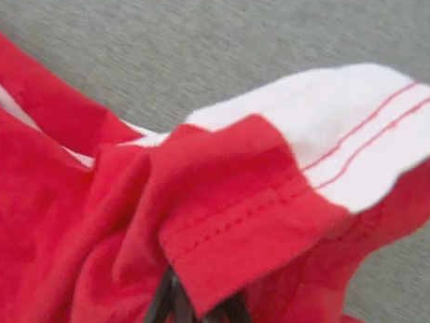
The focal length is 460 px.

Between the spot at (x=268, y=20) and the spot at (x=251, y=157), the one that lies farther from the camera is the spot at (x=268, y=20).
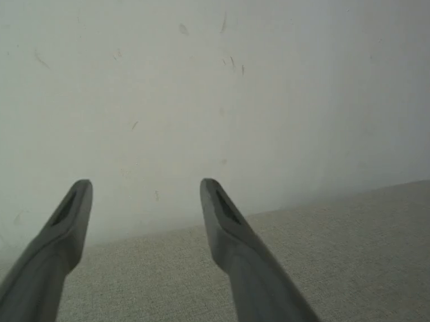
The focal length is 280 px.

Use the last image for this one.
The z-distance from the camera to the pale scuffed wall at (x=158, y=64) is 40 cm.
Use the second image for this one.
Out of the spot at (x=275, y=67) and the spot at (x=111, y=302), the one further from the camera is the spot at (x=275, y=67).
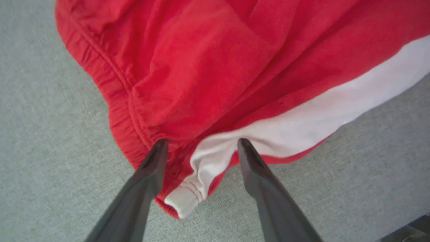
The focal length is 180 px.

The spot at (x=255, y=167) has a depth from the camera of 8 cm.
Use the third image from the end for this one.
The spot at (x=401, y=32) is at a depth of 25 cm.
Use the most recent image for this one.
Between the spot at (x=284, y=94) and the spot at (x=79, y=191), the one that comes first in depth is the spot at (x=284, y=94).
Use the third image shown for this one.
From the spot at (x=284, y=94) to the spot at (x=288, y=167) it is 6 cm.
